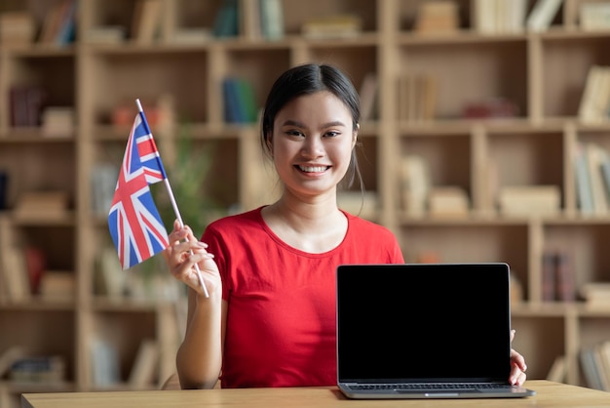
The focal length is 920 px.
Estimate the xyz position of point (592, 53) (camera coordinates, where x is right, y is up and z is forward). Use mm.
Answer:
(1455, 761, 4672)

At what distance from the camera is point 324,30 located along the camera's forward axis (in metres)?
4.66

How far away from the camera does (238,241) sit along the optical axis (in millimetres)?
2006

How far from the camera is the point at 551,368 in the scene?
4699 mm

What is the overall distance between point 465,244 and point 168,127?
1659mm

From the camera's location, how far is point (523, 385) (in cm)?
178

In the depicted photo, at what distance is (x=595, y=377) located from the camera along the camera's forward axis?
14.6 feet

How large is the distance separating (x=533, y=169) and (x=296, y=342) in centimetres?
309

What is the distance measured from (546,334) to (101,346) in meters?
2.32

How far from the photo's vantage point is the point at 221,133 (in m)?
4.73

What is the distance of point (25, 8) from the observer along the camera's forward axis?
518 centimetres

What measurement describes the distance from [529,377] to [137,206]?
3.45 m

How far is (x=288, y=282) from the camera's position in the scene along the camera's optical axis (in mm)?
1953

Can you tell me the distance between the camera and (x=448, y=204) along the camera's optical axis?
4574 millimetres

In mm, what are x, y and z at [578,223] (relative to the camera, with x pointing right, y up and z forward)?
(1358, -94, 4594)

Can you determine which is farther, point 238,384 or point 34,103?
point 34,103

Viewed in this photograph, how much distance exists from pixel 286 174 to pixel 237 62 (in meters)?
3.08

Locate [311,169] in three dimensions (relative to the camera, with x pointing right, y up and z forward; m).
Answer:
(0.01, 0.07, 1.95)

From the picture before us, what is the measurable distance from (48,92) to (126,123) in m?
0.61

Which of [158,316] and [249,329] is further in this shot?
[158,316]
